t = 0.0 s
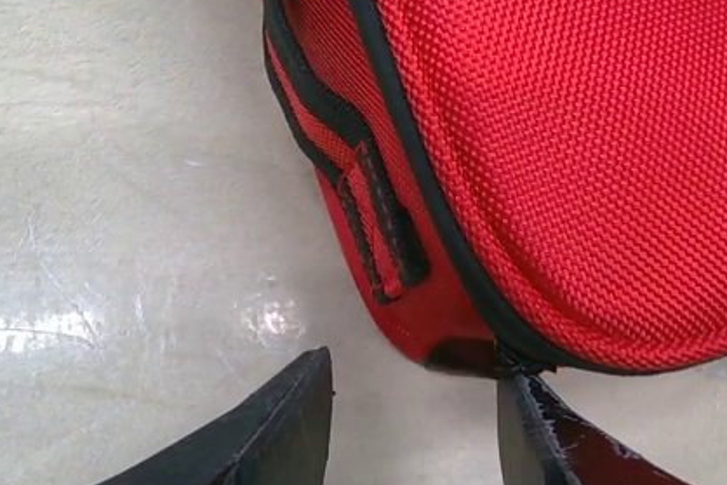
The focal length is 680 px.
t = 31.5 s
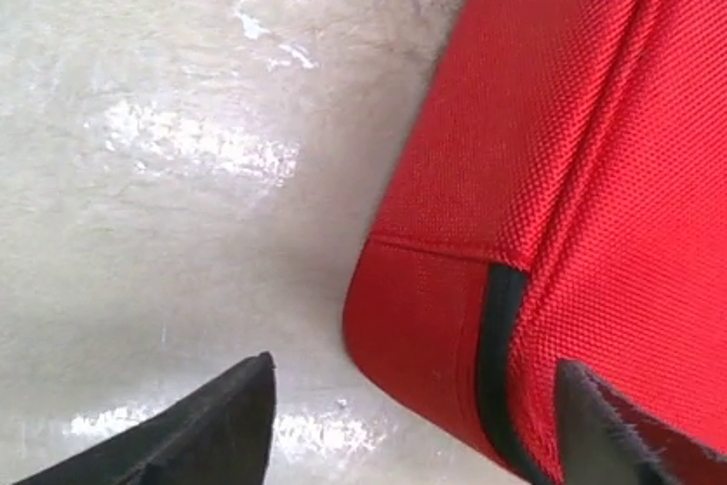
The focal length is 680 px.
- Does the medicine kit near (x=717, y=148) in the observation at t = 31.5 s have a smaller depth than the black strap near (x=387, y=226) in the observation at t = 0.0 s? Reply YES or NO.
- NO
